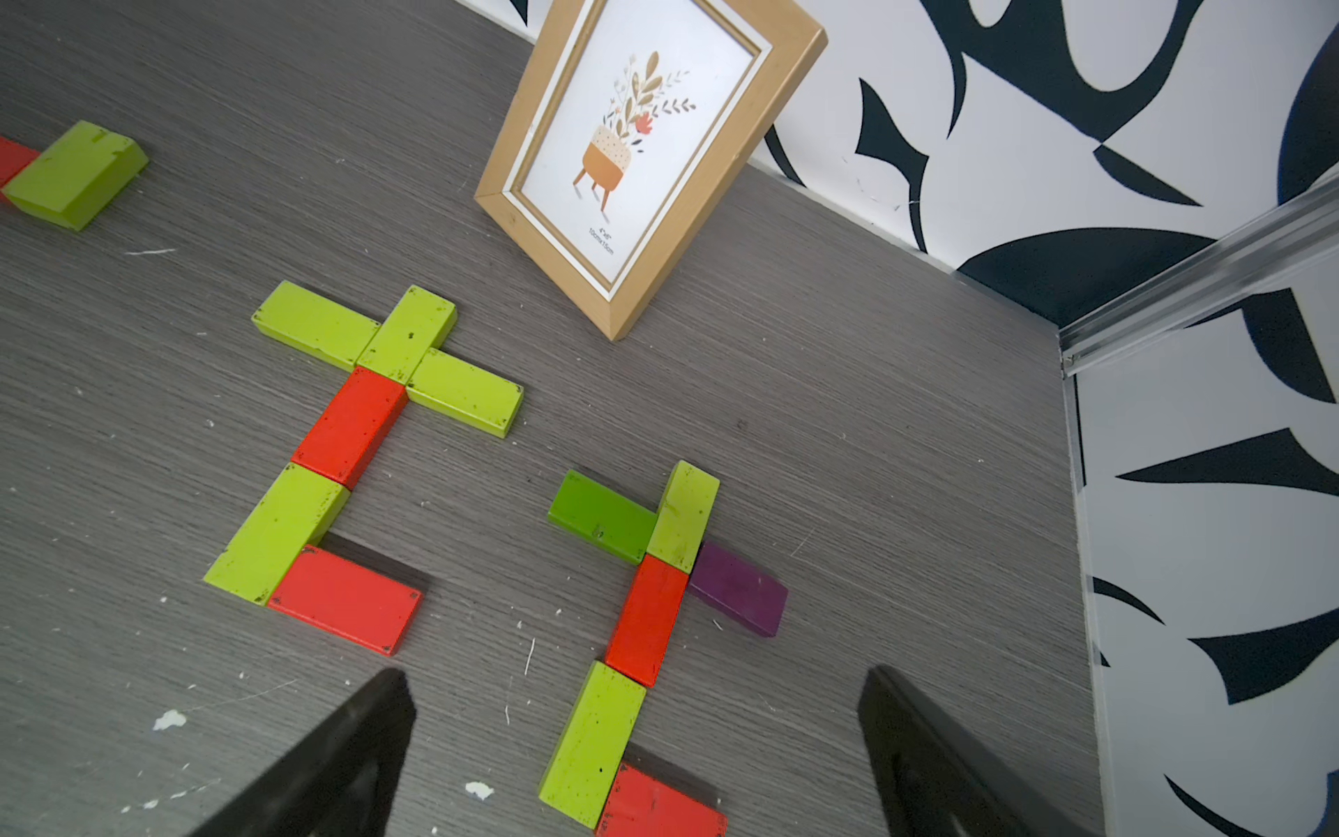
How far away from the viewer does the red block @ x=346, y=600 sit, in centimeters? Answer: Looks like 22.4 centimetres.
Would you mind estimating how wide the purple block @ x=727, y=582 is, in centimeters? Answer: I'd say 3.1 centimetres.
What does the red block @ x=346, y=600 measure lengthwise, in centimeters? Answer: I'd guess 6.1 centimetres.
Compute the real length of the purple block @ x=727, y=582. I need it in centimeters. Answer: Somewhere around 5.9 centimetres.
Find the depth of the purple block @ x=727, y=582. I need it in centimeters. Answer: The depth is 27.4 centimetres.
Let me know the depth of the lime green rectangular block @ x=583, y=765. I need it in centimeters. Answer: It's 22.4 centimetres away.
